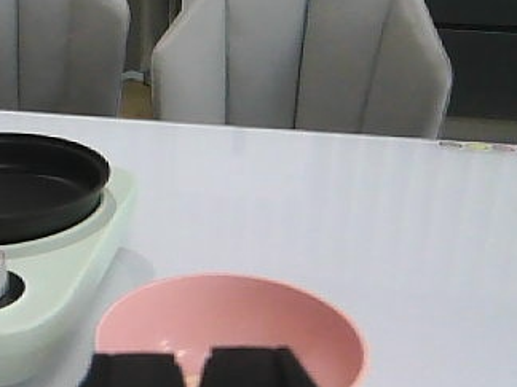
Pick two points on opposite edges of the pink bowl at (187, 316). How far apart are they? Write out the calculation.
Real span ≈ 13.1 cm
Edges: (98, 330), (362, 341)
Apparent span = √((362 - 98)² + (341 - 330)²) = 264 px
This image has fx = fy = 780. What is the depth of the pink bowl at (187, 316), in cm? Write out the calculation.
Depth = focal length · real span / apparent span = 780 · 13.1 / 264 = 38.7 cm
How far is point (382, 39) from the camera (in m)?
1.271
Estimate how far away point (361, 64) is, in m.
1.291
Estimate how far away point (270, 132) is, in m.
0.903
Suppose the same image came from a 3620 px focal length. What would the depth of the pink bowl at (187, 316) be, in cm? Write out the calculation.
Depth = focal length · real span / apparent span = 3620 · 13.1 / 264 = 179.6 cm
